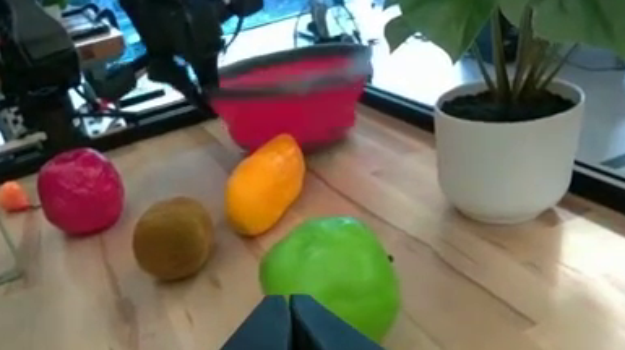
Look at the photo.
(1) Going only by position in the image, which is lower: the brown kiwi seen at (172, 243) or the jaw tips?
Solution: the jaw tips
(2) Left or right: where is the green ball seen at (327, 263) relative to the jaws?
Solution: right
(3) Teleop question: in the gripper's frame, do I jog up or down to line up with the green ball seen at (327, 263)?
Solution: down
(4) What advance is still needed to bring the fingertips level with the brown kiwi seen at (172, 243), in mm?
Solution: approx. 256 millimeters
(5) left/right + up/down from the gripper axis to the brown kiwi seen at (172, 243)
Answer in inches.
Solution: left: 2.5 inches and down: 3.3 inches
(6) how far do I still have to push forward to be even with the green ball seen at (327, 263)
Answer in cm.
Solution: approx. 15.1 centimeters
